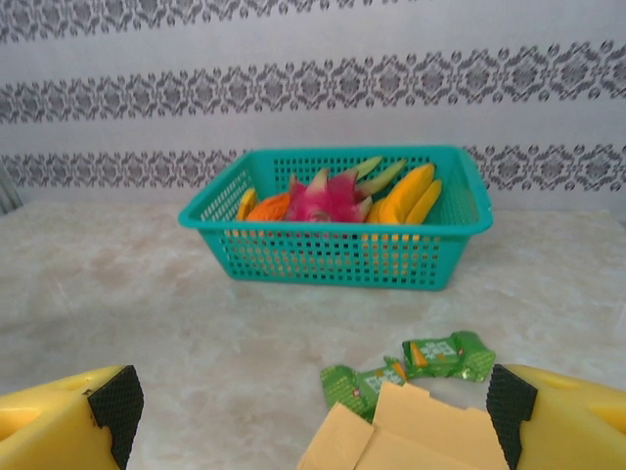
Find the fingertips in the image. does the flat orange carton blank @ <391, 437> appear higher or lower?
lower
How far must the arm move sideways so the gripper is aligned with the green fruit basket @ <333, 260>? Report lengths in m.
0.024 metres right
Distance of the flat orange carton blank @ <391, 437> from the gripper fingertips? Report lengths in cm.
22.7 centimetres
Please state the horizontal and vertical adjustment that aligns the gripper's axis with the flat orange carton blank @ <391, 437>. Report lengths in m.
0.058 metres right, then 0.182 metres down
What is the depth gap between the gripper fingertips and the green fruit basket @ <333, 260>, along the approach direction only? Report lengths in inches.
12.6 inches
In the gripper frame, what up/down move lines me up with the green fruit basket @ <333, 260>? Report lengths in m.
0.143 metres down
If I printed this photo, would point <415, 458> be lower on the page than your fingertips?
yes
